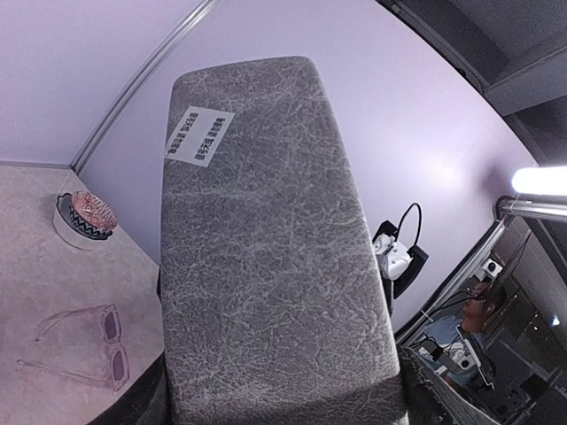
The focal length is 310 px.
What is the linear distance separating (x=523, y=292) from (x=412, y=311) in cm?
496.6

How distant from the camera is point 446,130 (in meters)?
0.737

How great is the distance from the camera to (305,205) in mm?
95

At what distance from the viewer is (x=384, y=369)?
0.243 ft

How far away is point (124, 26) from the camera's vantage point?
579 mm

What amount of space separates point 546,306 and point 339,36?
16.718ft

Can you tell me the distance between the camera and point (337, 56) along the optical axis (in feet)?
2.441

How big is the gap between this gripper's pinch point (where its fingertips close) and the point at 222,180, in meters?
0.065

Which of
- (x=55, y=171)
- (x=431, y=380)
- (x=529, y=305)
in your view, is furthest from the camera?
(x=529, y=305)

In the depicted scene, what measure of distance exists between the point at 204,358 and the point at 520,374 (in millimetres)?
4425

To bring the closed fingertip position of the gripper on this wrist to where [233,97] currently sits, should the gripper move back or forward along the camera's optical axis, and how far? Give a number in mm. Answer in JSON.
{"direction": "forward", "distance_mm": 22}

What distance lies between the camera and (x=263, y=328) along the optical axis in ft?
0.262

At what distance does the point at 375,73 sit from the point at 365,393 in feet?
2.675

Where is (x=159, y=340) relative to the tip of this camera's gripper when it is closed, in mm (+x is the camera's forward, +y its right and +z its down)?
(424, -233, 186)

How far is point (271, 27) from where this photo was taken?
750mm

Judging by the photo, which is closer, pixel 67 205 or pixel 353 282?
pixel 353 282

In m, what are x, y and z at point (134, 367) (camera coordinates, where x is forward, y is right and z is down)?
(0.415, -0.238, 0.244)

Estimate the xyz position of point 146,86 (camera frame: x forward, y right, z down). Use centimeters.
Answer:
(78.3, -39.2, -36.1)

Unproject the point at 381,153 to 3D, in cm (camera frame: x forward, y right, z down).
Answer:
(75.4, 24.4, -14.9)

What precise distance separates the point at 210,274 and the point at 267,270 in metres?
0.017

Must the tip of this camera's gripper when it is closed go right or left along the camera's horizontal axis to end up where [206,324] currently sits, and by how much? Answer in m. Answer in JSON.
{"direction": "left", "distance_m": 0.023}

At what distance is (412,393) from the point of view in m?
0.073

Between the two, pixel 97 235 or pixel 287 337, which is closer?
pixel 287 337

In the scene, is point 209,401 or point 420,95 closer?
point 209,401

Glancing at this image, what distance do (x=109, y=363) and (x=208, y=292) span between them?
43.2 cm

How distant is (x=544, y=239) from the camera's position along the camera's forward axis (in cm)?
292.0

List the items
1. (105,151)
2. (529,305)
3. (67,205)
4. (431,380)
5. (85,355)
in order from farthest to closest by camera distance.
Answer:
1. (529,305)
2. (105,151)
3. (67,205)
4. (85,355)
5. (431,380)
